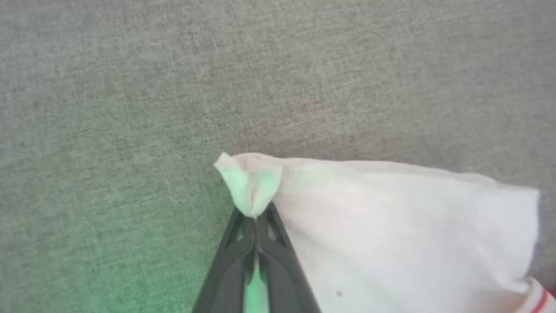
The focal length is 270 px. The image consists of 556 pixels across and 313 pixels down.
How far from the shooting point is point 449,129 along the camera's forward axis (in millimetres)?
132

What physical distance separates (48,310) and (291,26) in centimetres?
15.7

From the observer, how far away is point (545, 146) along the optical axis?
140 millimetres

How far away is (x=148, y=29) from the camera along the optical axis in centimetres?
11.0

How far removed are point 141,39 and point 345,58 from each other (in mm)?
91

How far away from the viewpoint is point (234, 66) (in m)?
0.116

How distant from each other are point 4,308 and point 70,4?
12.8cm

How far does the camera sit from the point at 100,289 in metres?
0.098

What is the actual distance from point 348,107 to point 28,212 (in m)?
0.140

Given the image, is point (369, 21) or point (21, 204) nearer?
point (21, 204)

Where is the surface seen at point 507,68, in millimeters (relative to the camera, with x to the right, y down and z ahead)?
(117, -45, 139)

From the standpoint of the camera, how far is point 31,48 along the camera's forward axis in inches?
3.97

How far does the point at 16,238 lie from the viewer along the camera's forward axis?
0.304 ft

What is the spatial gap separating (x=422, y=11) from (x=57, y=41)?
0.168 metres

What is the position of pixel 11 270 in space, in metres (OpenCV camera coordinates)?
(-0.105, 0.045, 0.092)

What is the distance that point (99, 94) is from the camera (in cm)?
10.4

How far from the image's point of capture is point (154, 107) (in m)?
0.108

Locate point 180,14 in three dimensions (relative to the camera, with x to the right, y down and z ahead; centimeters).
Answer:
(-4.2, -6.2, 11.3)

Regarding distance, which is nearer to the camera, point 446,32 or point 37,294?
point 37,294

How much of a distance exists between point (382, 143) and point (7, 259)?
0.165 metres

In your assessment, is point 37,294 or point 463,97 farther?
point 463,97
